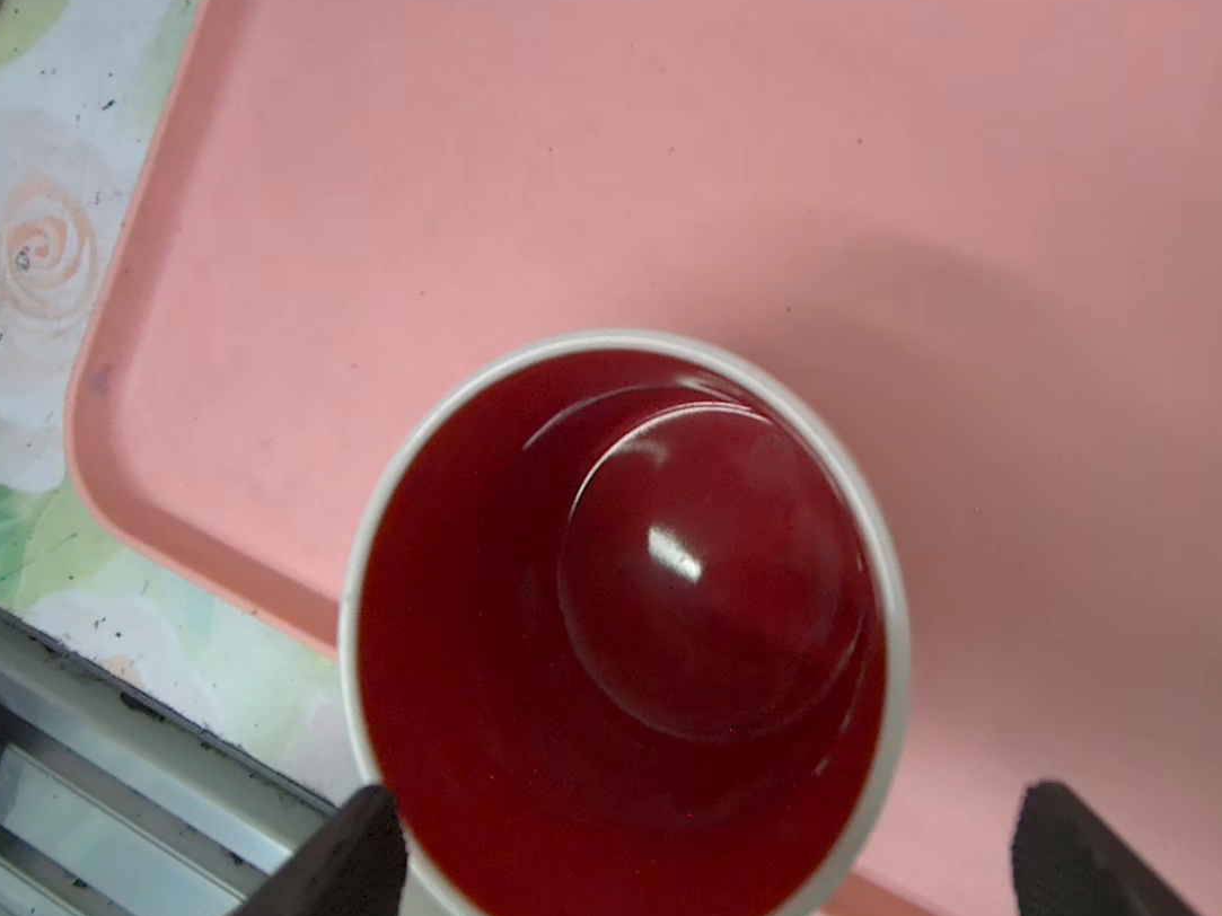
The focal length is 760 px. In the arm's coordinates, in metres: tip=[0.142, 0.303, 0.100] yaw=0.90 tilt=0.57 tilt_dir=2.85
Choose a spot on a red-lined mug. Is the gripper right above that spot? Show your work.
Red-lined mug: at (666, 615)
Where the gripper would land: (776, 658)
Gap right in the picture ≈ -0.025 m
Gap up in the picture ≈ 0.009 m
Picture right, in the arm's axes = (cos(yaw), sin(yaw)) = (cos(0.90), sin(0.90)) = (0.622, 0.783)
Picture up, in the arm's axes = (-sin(yaw), cos(yaw)) = (-0.783, 0.622)
Move = gap right · picture right + gap up · picture up = -0.025 · (0.622, 0.783) + 0.009 · (-0.783, 0.622) = (-0.023, -0.014) m
Target = tip + move = (0.142, 0.303) + (-0.023, -0.014) = (0.119, 0.289) m
Length of the move = √((-0.023)² + (-0.014)²) = 0.027 m
Lined up (within 0.02 m)? 0.027 ≥ 0.02, so no
